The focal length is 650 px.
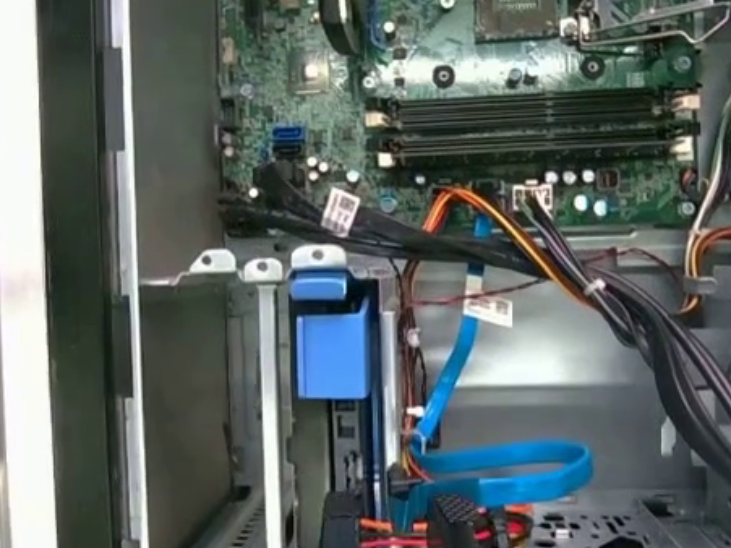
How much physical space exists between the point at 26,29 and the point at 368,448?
1.102 feet

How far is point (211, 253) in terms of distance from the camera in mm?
203

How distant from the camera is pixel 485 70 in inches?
13.15

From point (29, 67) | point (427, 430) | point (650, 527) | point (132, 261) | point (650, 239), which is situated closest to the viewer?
point (132, 261)

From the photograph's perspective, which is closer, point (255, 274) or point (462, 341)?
point (255, 274)

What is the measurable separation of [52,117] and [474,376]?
0.246m

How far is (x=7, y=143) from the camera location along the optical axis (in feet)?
1.257

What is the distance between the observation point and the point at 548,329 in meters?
0.350

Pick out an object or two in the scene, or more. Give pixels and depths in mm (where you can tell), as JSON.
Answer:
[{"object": "motherboard", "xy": [487, 59], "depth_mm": 334}, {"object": "blue cable", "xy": [487, 462]}]

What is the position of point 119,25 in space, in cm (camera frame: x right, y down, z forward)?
(-7.6, -7.7, 19.7)

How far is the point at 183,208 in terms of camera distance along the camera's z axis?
0.275m

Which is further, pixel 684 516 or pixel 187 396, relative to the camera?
pixel 684 516

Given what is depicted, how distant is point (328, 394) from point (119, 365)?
0.065 metres

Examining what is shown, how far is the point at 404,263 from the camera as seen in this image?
301 mm

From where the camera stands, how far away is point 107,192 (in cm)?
19.5

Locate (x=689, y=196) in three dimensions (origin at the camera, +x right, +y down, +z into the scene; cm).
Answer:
(16.0, -3.8, 31.9)

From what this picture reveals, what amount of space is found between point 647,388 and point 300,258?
0.758ft

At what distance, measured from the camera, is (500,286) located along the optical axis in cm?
29.5
